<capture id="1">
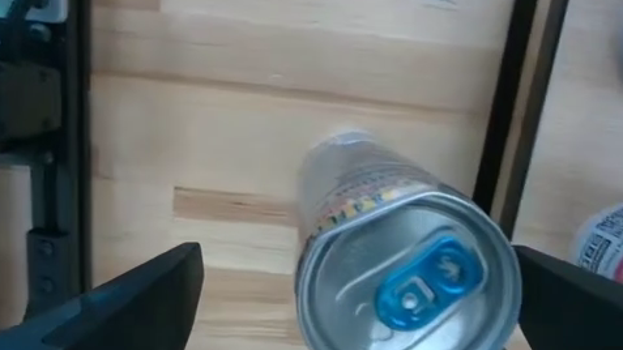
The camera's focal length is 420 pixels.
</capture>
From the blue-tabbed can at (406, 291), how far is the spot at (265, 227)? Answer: 144 millimeters
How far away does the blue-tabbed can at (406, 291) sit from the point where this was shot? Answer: 95 millimeters
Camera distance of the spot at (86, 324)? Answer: 63 millimeters
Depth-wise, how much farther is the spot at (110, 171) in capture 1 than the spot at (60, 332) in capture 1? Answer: 166 millimeters
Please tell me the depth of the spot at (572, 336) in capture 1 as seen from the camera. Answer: 80 millimeters
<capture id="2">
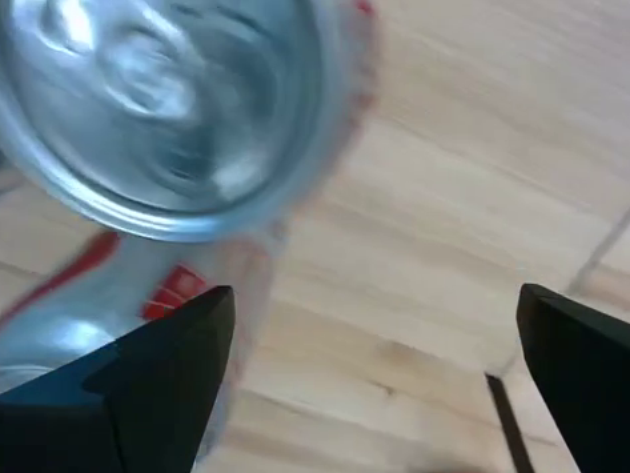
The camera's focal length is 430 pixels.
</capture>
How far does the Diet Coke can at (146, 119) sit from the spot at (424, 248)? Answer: 138 millimeters
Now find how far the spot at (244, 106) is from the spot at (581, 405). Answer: 160 millimeters
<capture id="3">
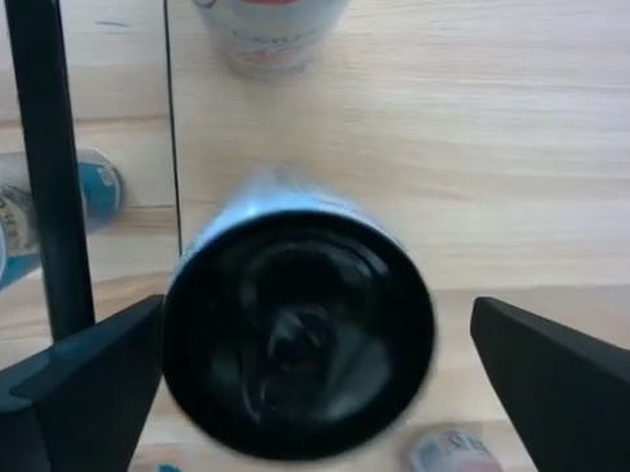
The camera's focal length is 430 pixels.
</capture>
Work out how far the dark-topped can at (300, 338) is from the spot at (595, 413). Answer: 54 millimeters
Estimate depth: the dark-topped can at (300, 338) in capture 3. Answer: 94 millimeters
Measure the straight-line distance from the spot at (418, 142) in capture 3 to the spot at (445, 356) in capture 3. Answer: 167 millimeters
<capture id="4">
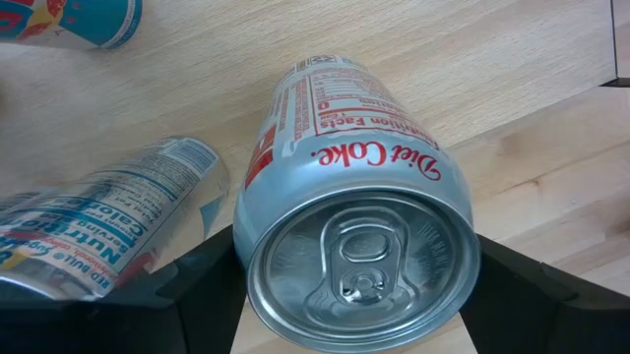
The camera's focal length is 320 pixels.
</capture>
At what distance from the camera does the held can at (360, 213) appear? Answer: 78 millimeters
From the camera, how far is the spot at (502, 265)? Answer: 74 millimeters
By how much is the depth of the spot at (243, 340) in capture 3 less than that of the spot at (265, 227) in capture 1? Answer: 137 millimeters
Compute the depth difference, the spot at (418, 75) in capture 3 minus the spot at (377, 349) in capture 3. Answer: 128 millimeters
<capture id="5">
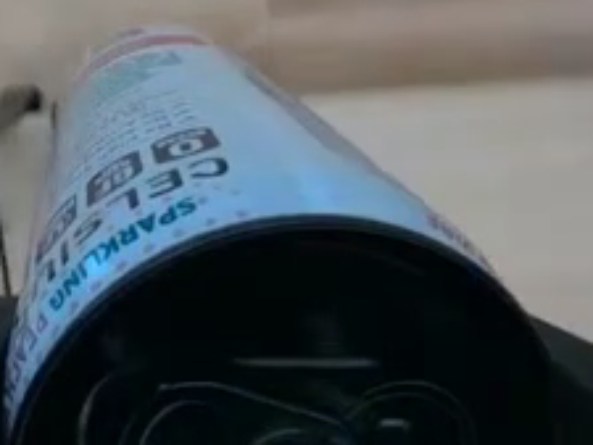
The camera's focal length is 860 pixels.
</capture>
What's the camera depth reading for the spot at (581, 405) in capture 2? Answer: 82 millimeters
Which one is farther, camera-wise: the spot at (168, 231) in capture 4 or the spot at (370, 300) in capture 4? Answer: the spot at (168, 231) in capture 4
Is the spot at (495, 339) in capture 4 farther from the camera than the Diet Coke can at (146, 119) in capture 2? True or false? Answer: false
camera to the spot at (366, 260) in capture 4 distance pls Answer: 83 millimeters
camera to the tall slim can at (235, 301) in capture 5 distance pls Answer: 84 millimeters
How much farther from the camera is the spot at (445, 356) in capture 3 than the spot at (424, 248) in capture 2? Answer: 106 millimeters
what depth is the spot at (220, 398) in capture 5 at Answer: 86 millimeters
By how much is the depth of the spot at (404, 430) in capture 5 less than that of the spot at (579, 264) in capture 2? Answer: 116 millimeters
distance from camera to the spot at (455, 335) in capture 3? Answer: 314 millimeters
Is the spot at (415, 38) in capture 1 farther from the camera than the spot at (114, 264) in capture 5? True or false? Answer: true
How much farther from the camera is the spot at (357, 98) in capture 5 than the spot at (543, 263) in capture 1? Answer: 158 millimeters
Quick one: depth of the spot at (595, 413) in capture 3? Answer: 73 millimeters
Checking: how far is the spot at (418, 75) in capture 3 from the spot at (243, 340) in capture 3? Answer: 182 millimeters
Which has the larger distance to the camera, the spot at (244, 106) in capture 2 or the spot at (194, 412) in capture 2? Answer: the spot at (244, 106) in capture 2
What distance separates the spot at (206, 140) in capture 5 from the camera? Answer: 101 millimeters
